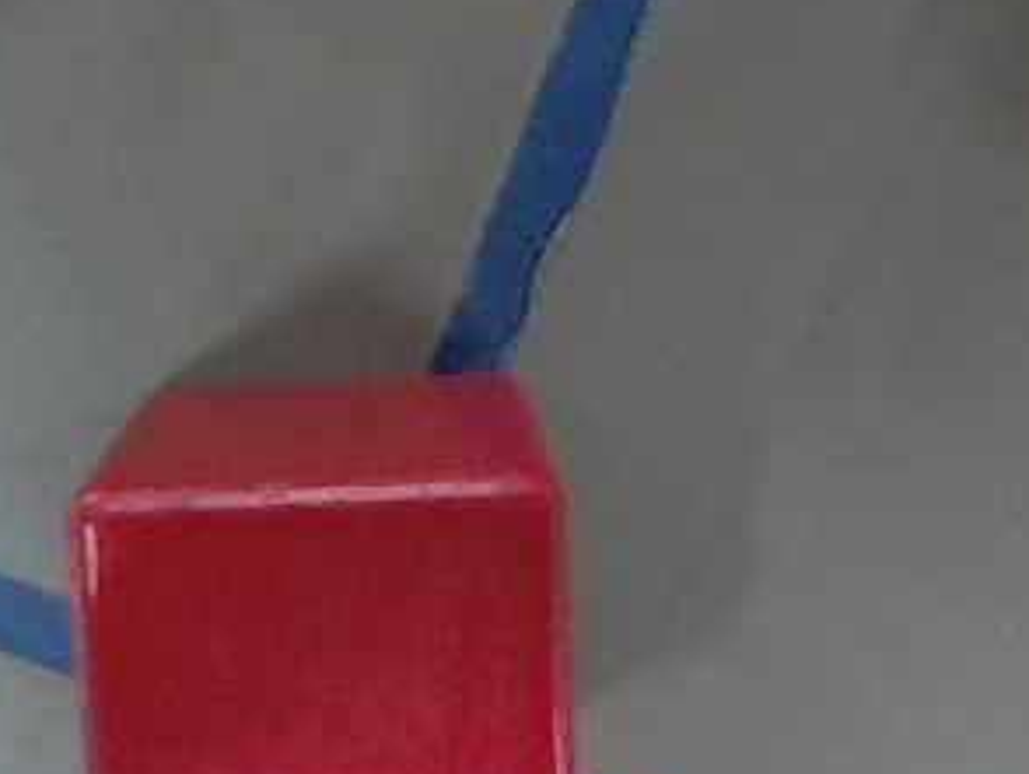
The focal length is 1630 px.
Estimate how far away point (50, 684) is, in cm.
21.5
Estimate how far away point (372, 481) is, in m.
0.158
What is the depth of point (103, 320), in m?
0.207
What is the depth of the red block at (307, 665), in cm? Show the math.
Physical size ≈ 4.8 cm
Edge pixels: (80, 676), (566, 653)
Apparent size = √((566 - 80)² + (676 - 653)²) = 487 px
Distance = focal length · physical size / apparent size = 1630 · 4.8 / 487 = 16.1 cm
